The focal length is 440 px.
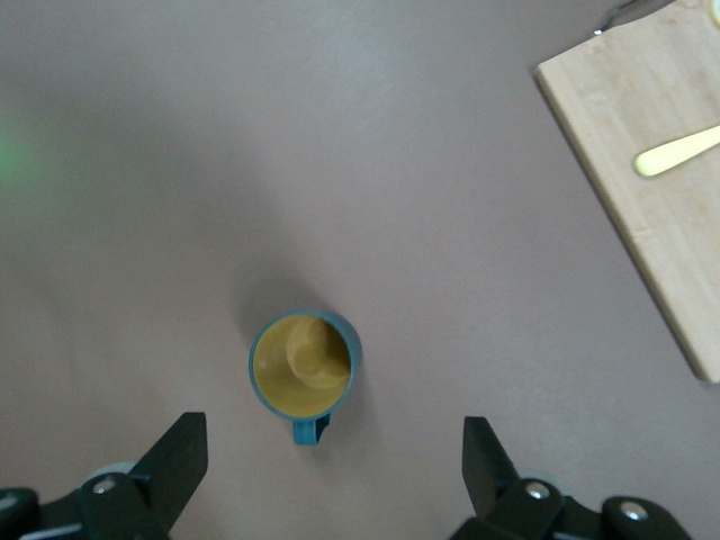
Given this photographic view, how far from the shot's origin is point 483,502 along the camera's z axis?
0.403ft

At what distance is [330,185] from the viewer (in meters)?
0.433

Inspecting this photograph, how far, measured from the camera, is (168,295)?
0.440 metres

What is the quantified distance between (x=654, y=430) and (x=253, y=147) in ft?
1.524

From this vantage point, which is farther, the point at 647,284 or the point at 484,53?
the point at 484,53

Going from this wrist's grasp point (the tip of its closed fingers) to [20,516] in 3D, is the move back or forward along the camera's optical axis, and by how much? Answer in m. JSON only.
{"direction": "back", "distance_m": 0.071}

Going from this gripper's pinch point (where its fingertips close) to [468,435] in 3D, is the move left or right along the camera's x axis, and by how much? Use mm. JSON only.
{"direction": "right", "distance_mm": 45}

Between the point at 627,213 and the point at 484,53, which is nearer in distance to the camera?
the point at 627,213

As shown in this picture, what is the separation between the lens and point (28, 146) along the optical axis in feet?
1.526

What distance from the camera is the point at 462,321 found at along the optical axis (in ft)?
1.355

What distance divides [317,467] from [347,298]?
0.539 feet

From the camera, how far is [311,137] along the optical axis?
0.438 meters

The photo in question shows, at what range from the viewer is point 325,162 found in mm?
435

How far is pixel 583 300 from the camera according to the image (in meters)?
0.404

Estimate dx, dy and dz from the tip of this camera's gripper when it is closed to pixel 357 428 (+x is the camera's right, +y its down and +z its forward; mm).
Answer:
(4, 84, 252)

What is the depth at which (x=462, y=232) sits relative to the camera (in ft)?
1.372

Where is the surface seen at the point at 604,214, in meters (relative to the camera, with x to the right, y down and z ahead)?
(0.227, -0.057, 0.407)

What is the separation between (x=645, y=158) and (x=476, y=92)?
6.49 inches

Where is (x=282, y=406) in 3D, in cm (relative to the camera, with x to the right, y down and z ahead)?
(-6.3, 10.3, 33.9)

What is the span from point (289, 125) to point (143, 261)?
204 mm

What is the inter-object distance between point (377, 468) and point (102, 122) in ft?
1.489

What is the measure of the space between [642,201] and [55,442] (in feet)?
2.026

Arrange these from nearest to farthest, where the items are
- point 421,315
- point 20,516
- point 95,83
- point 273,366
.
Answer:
point 20,516 < point 273,366 < point 421,315 < point 95,83

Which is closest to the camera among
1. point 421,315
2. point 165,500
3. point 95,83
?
point 165,500

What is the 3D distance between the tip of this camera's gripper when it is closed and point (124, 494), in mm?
79

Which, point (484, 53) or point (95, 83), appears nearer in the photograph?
point (484, 53)

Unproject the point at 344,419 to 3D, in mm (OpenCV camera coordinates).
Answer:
(-18, 138, 418)
